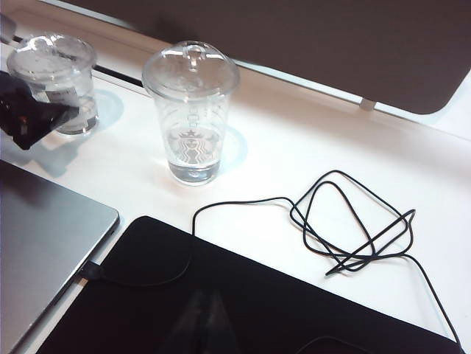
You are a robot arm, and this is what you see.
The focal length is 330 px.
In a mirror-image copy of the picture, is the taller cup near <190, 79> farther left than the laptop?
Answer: Yes.
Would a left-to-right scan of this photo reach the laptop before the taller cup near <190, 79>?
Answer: Yes.
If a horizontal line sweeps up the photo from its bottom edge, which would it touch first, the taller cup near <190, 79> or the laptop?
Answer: The laptop.
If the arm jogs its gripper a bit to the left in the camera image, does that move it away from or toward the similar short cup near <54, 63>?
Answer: Toward.
